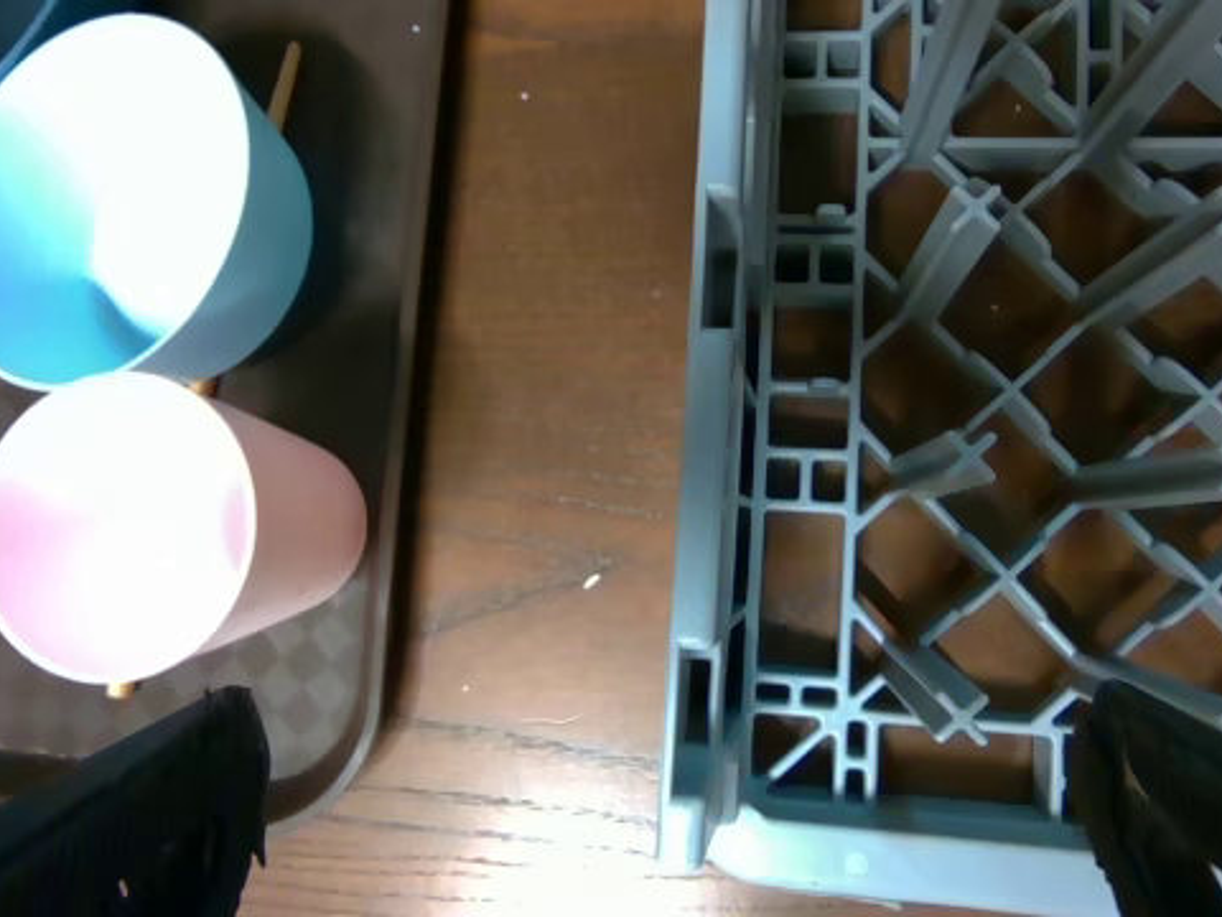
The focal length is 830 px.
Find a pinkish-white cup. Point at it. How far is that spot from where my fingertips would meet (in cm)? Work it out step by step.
Where the fingertips would meet: at (654, 758), depth ≈ 9.5 cm
Pinkish-white cup: at (169, 531), depth ≈ 25.3 cm
Ahead = object depth - fingertip depth = 25.3 - 9.5 = 15.8 cm
Right of the fingertips ≈ -15.0 cm
Down from the fingertips ≈ -1.1 cm
Distance = sqrt(ahead^2 + right^2 + down^2) = sqrt(15.8^2 + (-15.0)^2 + (-1.1)^2) = 21.8 cm
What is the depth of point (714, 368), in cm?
17.0
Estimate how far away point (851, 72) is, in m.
0.268
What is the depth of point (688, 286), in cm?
27.6
